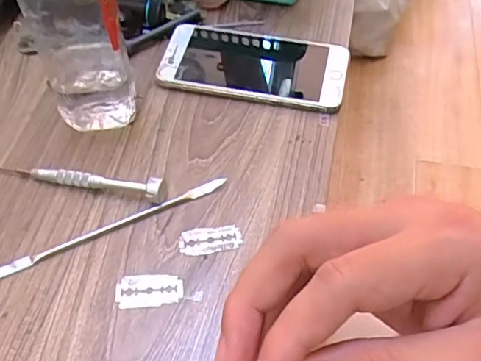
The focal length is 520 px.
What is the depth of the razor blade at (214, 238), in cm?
35.2
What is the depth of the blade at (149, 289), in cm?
33.1
